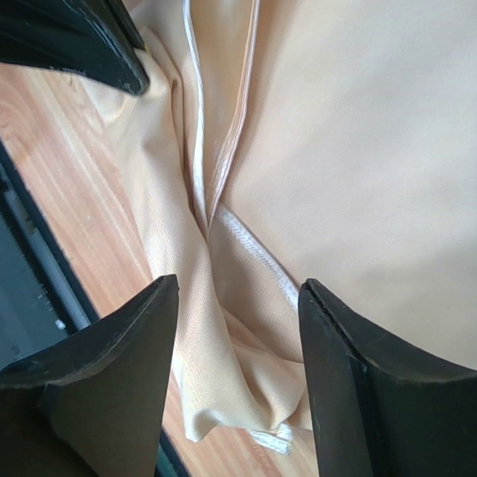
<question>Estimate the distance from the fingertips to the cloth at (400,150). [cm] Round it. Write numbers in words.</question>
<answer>Eight centimetres.</answer>
